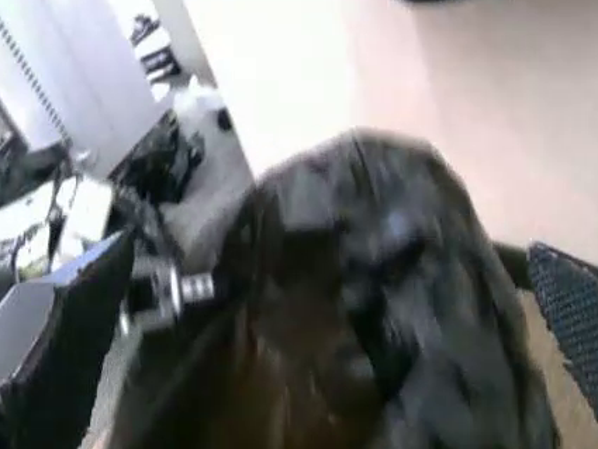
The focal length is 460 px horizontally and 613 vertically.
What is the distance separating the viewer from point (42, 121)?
1222 mm

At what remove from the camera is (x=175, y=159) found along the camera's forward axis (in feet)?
3.701

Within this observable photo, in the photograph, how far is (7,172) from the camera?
1.199m

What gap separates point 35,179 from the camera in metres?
1.204

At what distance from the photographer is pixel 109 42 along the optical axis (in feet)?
4.312

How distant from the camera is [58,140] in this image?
49.05 inches
